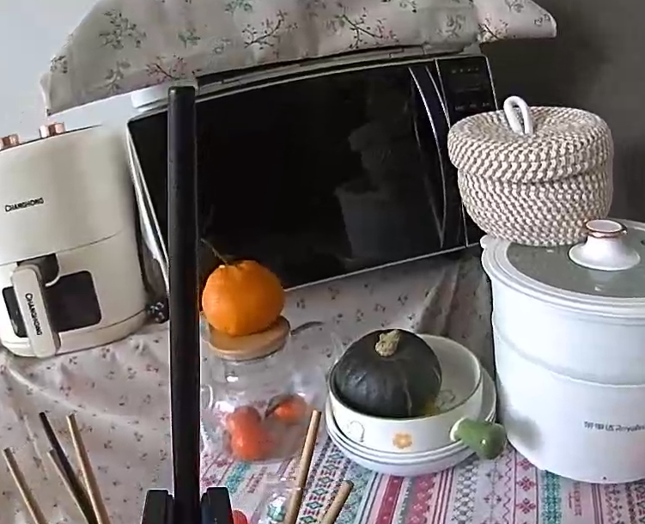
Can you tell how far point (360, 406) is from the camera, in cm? Roughly 45.9 centimeters
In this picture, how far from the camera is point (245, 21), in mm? Roughly 521 millimeters
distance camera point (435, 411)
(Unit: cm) Roughly 46.1 centimeters
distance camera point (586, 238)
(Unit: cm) Roughly 45.5 centimeters
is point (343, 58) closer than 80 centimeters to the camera Yes
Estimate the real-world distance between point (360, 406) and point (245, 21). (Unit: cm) Roughly 40.2 centimeters
